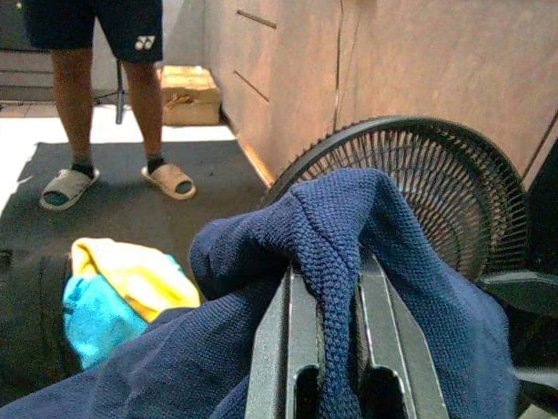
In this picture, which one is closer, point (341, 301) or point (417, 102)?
point (341, 301)

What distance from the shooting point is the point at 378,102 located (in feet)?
2.670

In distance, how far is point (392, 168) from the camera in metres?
0.379

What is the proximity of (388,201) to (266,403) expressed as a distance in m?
0.059

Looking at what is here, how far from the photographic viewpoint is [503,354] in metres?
0.129

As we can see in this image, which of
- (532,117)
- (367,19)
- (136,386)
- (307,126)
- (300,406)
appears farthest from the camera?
(307,126)

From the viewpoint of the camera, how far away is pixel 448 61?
0.628 meters

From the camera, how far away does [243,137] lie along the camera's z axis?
1.647 meters

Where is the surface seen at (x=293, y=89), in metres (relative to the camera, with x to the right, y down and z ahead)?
(0.045, -0.375, 1.166)

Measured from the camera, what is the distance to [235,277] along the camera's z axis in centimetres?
11.3

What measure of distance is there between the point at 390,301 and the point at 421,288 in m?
0.031

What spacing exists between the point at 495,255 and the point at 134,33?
1.041 metres

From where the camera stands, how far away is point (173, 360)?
11.3cm

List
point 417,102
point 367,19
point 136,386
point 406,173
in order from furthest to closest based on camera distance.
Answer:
point 367,19 > point 417,102 > point 406,173 > point 136,386

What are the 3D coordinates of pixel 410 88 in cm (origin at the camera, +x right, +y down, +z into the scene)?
(25.6, -23.3, 71.8)

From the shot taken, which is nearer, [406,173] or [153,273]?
[153,273]

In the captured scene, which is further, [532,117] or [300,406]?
[532,117]

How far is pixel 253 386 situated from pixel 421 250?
0.197 feet

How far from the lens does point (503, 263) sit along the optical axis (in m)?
0.460

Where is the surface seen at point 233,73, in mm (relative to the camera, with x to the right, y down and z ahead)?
(-204, -610, 1668)

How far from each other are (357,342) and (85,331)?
0.255 meters

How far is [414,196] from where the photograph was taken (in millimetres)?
399

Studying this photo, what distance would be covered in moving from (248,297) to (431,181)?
0.342 metres
